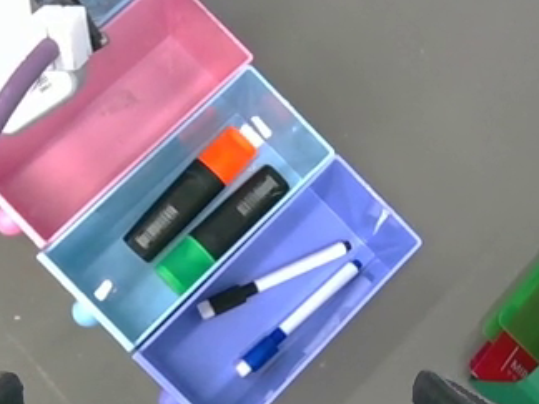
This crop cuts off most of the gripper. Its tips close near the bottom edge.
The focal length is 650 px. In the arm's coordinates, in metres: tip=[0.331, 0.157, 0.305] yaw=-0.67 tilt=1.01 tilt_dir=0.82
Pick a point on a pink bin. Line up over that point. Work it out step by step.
Pink bin: at (168, 59)
Going straight down, the gripper lands at: (174, 384)
Error right in the image: about -0.005 m
Error up in the image: about 0.222 m
Image right, in the arm's axes = (cos(yaw), sin(yaw)) = (cos(-0.67), sin(-0.67)) = (0.784, -0.621)
Image up, in the arm's axes = (-sin(yaw), cos(yaw)) = (0.621, 0.784)
Move = error right * image right + error up * image up = -0.005 * (0.784, -0.621) + 0.222 * (0.621, 0.784) = (0.134, 0.177) m
New position = tip + move = (0.331, 0.157) + (0.134, 0.177) = (0.465, 0.334) m
Length of the move = sqrt(0.134^2 + 0.177^2) = 0.222 m
Already lined up (within 0.02 m)? 0.222 >= 0.02, so no
